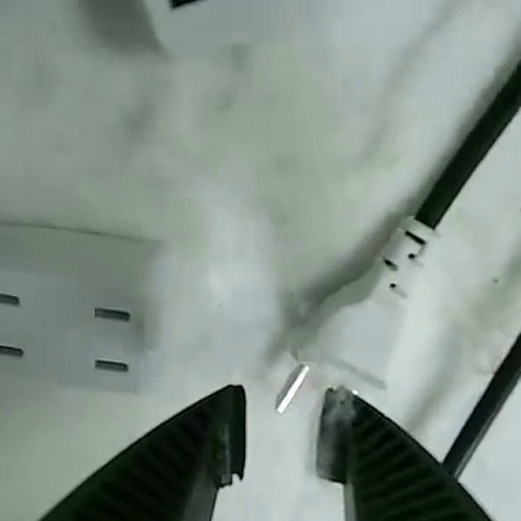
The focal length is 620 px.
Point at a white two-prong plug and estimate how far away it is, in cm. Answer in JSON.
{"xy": [350, 336], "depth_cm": 14.6}
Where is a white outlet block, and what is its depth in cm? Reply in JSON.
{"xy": [23, 300], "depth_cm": 12.8}
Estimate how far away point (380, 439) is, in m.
0.115
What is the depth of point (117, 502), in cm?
9.7
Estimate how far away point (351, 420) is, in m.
0.122
